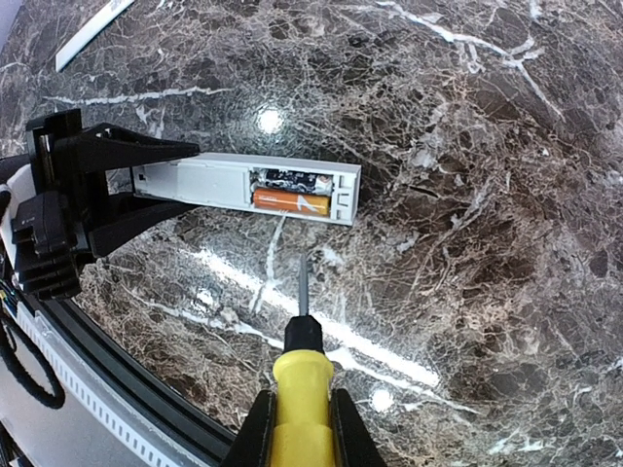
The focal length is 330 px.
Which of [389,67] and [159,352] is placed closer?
[389,67]

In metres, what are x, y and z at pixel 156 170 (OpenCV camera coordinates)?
(-0.093, -0.041, 0.196)

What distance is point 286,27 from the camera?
200mm

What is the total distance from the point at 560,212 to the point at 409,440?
17.8cm

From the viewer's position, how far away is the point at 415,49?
0.580 ft

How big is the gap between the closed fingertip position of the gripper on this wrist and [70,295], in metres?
0.097

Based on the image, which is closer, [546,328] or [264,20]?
[546,328]

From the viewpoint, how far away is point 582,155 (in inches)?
5.89

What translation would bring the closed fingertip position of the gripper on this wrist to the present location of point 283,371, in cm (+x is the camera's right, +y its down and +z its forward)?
(-0.6, -1.2, -0.1)

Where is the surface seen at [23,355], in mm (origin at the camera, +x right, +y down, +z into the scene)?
(-399, 174, 341)

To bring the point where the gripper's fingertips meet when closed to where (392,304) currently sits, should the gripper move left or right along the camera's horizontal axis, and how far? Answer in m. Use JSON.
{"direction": "right", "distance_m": 0.054}

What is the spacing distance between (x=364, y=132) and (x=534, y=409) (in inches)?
8.51

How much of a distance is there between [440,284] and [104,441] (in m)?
0.397

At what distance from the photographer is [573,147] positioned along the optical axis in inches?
5.95

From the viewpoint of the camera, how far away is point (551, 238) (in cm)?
16.0

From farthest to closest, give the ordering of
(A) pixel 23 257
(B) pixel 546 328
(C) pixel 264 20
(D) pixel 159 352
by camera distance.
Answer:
(D) pixel 159 352 > (C) pixel 264 20 > (B) pixel 546 328 > (A) pixel 23 257

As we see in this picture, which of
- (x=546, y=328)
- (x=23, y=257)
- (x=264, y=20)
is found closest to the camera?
(x=23, y=257)

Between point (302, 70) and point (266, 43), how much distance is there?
0.037 metres

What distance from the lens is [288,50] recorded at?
0.201 m

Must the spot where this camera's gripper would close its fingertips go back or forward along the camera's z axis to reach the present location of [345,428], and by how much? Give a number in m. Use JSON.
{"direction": "back", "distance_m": 0.025}

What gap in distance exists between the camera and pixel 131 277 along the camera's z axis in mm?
255

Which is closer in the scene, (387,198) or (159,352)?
(387,198)

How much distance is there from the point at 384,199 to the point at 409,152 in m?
0.032

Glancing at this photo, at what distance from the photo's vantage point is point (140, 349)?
0.259m

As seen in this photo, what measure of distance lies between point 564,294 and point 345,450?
181mm

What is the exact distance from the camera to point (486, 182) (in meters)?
0.171

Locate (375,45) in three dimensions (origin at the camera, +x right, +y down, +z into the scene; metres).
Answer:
(0.046, -0.119, 0.184)
